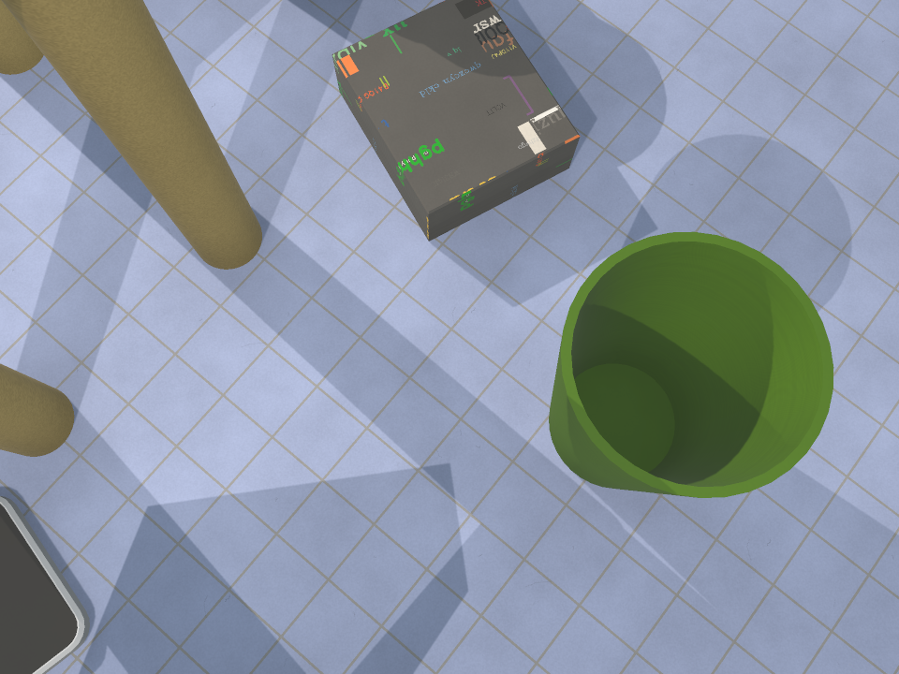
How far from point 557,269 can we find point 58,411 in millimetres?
212

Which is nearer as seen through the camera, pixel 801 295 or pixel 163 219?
pixel 801 295

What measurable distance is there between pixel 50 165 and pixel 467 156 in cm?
18.8

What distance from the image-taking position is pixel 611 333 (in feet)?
1.023

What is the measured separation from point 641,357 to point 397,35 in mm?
171

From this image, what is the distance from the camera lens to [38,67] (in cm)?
38.3

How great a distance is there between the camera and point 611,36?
0.392 meters

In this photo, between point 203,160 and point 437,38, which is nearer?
point 203,160

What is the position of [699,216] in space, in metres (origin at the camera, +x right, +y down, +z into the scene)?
(0.111, -0.053, 0.369)

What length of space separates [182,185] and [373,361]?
0.359 feet

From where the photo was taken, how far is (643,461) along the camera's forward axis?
0.337 metres

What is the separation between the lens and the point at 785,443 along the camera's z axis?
23.9 cm

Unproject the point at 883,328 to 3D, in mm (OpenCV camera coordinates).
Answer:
(187, -4, 358)

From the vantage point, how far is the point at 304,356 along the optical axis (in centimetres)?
35.0

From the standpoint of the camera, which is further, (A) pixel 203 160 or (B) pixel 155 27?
(A) pixel 203 160

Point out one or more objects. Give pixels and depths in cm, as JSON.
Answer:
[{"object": "box", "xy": [454, 112], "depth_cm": 34.6}]

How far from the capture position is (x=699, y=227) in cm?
36.8

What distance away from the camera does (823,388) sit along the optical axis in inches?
9.22
